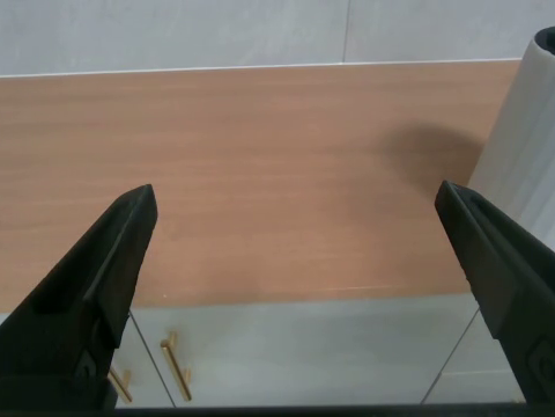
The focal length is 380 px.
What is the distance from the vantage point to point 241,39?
782 millimetres

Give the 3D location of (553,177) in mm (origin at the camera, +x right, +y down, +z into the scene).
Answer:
(248, -28, 333)

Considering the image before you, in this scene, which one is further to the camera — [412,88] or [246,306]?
[412,88]

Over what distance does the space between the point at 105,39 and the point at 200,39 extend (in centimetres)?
19.5

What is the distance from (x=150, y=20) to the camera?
2.435 ft

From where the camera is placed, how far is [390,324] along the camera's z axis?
0.432m

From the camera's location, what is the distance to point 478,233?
0.102m

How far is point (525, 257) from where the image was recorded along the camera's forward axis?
0.298 feet

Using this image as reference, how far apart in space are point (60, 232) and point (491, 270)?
45.3 centimetres

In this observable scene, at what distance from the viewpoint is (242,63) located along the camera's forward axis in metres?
0.816

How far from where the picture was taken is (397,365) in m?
0.519

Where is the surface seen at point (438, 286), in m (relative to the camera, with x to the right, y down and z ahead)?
(0.161, 0.077, 0.369)

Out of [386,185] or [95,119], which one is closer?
[386,185]

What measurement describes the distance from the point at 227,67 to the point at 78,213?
50.2 cm

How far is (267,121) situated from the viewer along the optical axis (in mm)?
630

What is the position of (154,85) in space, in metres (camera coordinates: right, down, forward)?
(-0.248, -0.250, 0.750)

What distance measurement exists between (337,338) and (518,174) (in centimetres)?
26.2

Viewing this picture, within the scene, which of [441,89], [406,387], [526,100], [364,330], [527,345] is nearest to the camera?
[527,345]

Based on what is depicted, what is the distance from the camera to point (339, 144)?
22.49 inches

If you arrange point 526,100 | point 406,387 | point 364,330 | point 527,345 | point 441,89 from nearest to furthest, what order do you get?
point 527,345 → point 526,100 → point 364,330 → point 406,387 → point 441,89

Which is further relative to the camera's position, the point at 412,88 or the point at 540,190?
the point at 412,88

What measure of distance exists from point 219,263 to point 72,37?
0.655m

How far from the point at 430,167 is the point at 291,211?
0.717ft
